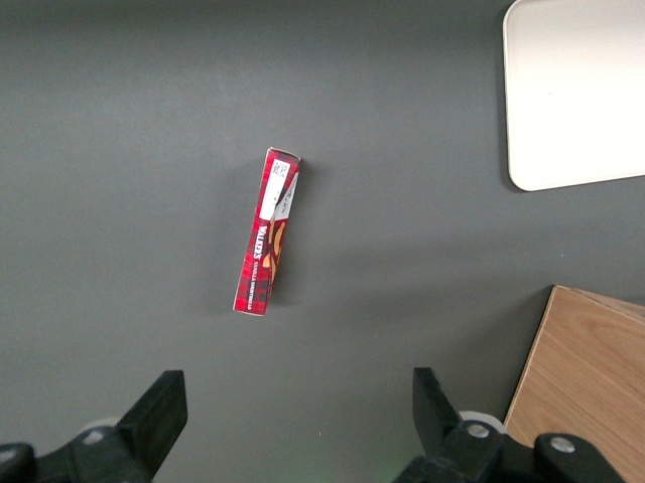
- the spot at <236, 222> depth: 22.8 inches
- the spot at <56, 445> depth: 25.3 inches
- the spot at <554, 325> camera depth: 23.8 inches
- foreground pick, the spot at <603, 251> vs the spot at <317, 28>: The spot at <317, 28>
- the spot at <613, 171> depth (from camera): 22.9 inches
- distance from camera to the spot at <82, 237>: 22.6 inches
